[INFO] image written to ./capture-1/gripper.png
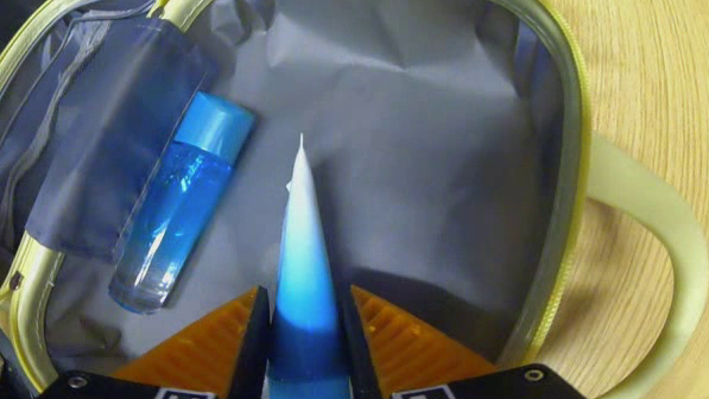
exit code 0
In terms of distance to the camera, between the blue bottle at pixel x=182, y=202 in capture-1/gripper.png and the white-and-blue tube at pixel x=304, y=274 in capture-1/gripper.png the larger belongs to the blue bottle.
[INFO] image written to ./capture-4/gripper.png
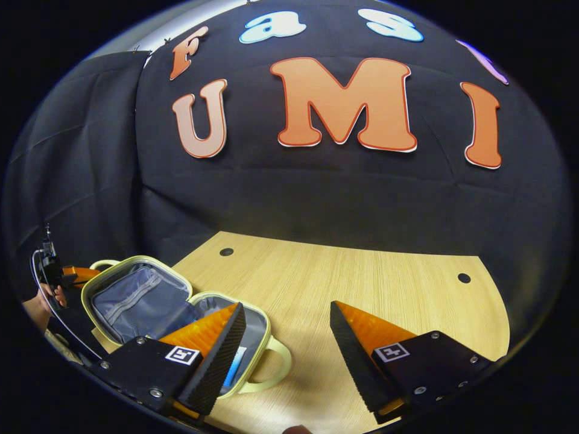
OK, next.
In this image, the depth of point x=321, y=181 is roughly 538 millimetres.
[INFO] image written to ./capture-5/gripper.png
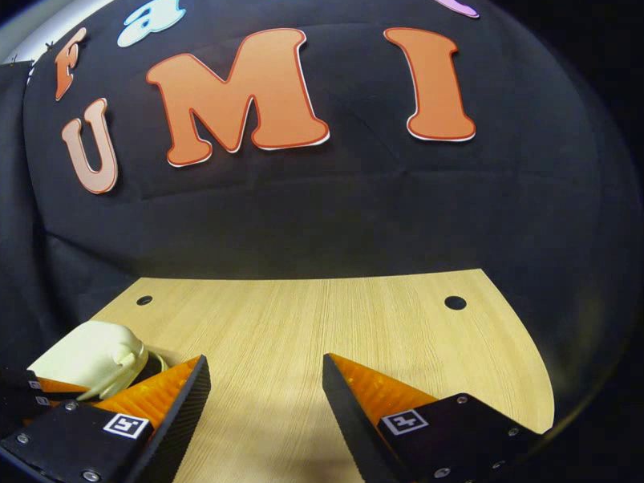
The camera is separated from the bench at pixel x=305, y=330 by 504 millimetres.
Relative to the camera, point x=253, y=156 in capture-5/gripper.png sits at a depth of 495 millimetres.
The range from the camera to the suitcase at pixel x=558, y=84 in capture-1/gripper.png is 127 millimetres.
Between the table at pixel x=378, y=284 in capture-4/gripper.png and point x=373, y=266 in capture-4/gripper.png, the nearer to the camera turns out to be the table at pixel x=378, y=284 in capture-4/gripper.png.
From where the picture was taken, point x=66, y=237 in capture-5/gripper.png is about 596 millimetres away.
